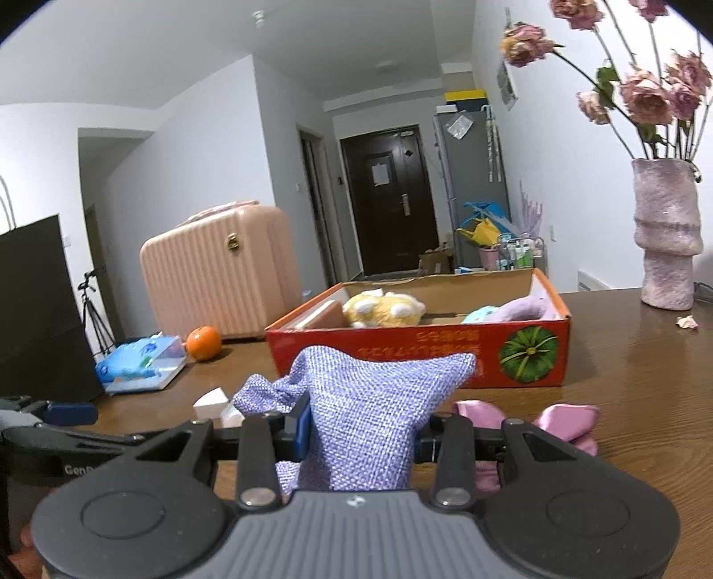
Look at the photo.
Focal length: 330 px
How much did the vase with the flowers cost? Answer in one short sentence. I can't tell the vase's price from the photo.
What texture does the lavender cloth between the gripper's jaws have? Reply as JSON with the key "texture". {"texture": "bumpy, waffle-like weave"}
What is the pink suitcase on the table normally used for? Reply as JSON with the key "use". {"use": "carrying clothes and belongings when travelling"}
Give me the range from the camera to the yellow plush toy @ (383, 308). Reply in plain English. The camera is 44.8 centimeters from the yellow plush toy @ (383, 308).
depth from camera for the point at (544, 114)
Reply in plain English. Its depth is about 121.6 centimeters.
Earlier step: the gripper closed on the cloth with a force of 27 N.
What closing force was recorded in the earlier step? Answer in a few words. 27 N
